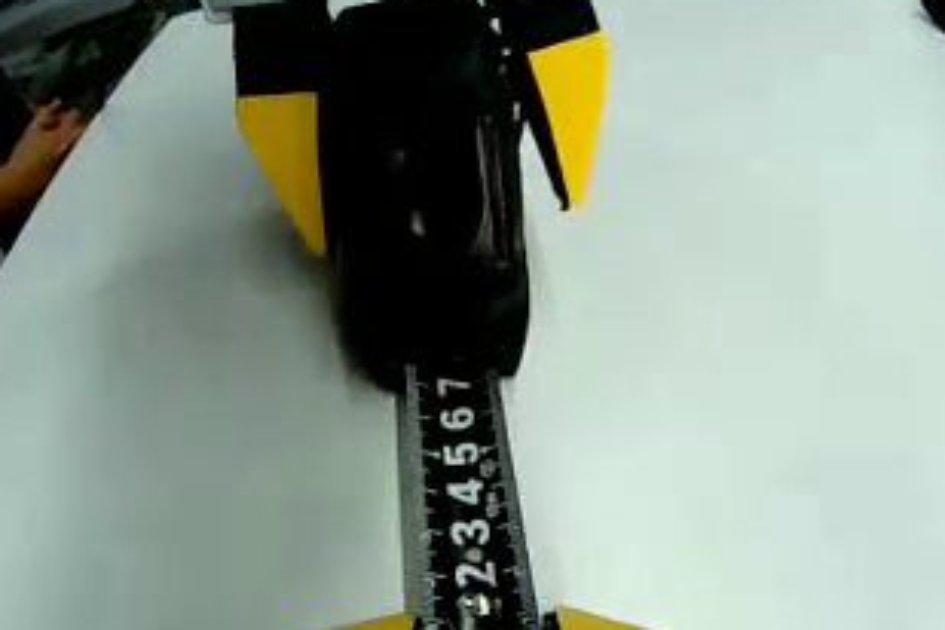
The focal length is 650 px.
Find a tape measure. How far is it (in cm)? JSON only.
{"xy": [472, 600], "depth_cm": 12.0}
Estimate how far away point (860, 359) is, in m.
0.18
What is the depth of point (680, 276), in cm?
20.7
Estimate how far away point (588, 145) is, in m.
0.17
